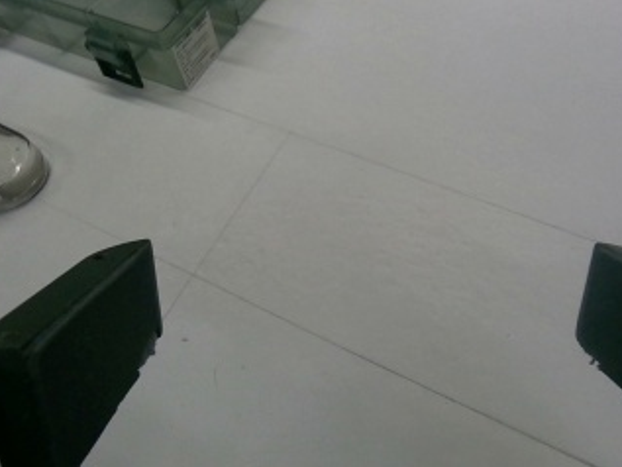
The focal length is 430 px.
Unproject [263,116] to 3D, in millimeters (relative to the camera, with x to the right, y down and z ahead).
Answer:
(-26, -65, 240)

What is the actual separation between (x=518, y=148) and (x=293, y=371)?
0.160 meters

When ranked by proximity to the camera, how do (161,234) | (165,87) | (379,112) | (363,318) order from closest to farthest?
(363,318) → (161,234) → (379,112) → (165,87)

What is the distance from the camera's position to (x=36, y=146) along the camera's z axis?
0.224m

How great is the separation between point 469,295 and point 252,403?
0.102m

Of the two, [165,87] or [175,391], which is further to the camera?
[165,87]

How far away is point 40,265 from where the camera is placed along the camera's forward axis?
0.672ft

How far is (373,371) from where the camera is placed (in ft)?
0.560

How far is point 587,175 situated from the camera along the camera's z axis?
207 millimetres

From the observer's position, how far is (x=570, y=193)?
0.203m

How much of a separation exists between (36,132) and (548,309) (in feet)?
0.922

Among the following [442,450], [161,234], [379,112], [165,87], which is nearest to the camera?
[442,450]

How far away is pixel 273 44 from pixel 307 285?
6.44 inches

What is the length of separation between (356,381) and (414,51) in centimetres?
19.6

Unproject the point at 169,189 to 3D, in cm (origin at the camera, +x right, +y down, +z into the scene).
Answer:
(-7.2, -2.3, 22.1)

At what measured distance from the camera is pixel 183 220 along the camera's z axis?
21.2 centimetres

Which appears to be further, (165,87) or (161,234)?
(165,87)

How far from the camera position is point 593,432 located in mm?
154

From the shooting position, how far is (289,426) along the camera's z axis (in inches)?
6.44

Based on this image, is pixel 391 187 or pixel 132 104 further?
pixel 132 104

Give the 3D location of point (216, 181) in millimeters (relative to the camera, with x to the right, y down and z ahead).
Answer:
(-48, -27, 221)

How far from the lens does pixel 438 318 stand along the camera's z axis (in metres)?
0.179

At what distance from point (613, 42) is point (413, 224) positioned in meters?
0.182
